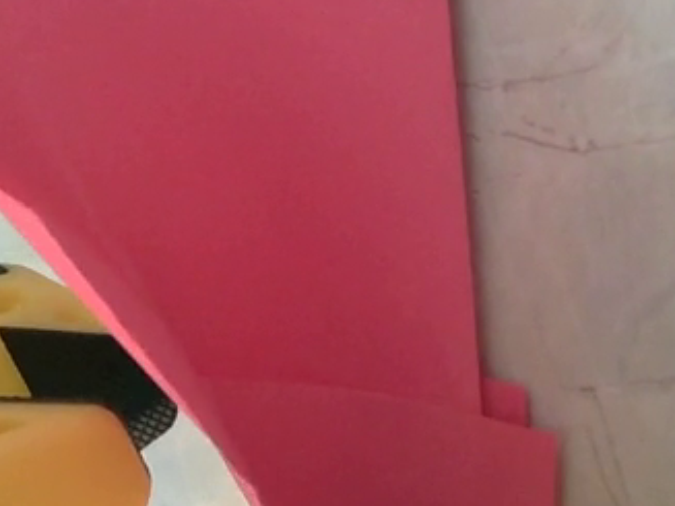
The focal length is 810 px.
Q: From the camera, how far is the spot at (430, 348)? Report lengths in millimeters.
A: That's 84 millimeters.
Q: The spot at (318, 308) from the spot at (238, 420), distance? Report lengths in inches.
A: I get 0.6 inches.
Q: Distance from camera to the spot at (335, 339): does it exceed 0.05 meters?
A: Yes.
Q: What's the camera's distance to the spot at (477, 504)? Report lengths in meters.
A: The camera is 0.083 meters from the spot at (477, 504).
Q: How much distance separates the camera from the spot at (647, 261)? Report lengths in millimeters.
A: 73 millimeters from the camera.
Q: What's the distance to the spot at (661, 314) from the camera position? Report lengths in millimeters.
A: The spot at (661, 314) sits about 72 millimeters away.
